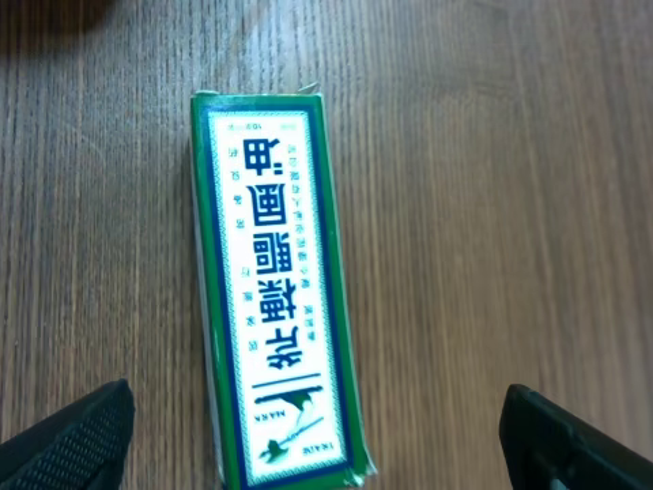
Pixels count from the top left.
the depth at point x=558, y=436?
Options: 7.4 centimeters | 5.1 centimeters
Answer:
7.4 centimeters
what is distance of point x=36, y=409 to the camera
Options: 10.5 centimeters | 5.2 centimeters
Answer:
10.5 centimeters
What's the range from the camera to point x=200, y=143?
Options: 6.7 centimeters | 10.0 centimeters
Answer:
10.0 centimeters
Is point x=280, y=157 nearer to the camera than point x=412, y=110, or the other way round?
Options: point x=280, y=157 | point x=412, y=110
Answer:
point x=280, y=157
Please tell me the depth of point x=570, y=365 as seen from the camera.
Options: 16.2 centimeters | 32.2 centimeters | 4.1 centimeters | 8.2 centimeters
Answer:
16.2 centimeters
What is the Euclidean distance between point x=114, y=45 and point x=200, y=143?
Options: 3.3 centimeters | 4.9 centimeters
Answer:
4.9 centimeters
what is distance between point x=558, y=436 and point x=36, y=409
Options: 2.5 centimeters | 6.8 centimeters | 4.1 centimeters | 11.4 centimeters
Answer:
11.4 centimeters
